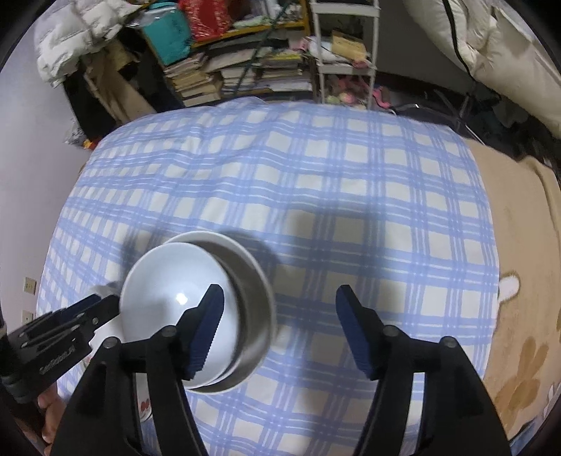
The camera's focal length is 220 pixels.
> Can you measure the larger bowl seen at [252, 280] to the spot at pixel [359, 321]?
8.7 centimetres
> Could you tell me how far apart the spot at pixel [349, 68] and the spot at pixel [116, 98] really are?
107.1 centimetres
> How far away does the larger bowl seen at [252, 280] sit from the point where this was shot?
15.1 centimetres
> Say the depth of the spot at pixel [359, 321].
8.2 centimetres
> What is the direct line distance between the spot at pixel [201, 363] and the spot at pixel [97, 232]?
34.4 centimetres
